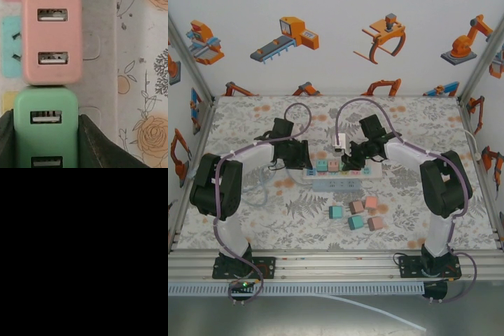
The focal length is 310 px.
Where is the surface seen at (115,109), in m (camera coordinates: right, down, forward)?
(0.018, 0.015, 0.183)

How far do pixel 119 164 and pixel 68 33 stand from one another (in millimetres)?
64

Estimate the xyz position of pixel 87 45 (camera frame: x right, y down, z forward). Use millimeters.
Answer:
(2, -22, 179)

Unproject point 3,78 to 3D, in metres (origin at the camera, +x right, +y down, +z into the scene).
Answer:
(-0.045, -0.003, 0.170)

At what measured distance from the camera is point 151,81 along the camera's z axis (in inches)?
8.60

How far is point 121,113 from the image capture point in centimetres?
21.5

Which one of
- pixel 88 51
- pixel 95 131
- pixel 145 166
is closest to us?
pixel 145 166

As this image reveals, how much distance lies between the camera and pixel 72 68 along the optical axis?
13.2 cm

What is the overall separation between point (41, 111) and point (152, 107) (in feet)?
0.372

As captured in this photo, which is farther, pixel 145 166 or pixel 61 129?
pixel 61 129

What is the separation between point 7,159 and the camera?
93 millimetres

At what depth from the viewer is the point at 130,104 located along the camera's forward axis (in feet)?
0.709

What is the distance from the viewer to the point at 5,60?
0.559ft

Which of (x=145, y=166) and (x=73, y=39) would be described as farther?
(x=73, y=39)

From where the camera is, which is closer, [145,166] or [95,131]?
[145,166]

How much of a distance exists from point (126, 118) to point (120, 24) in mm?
63

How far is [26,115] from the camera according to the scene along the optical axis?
123mm

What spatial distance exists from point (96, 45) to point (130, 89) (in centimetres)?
5.1

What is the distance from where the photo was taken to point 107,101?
7.15 inches

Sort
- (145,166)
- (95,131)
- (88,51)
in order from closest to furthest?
(145,166)
(95,131)
(88,51)

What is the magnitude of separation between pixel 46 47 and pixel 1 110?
5.9 cm

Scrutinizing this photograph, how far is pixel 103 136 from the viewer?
0.111 meters
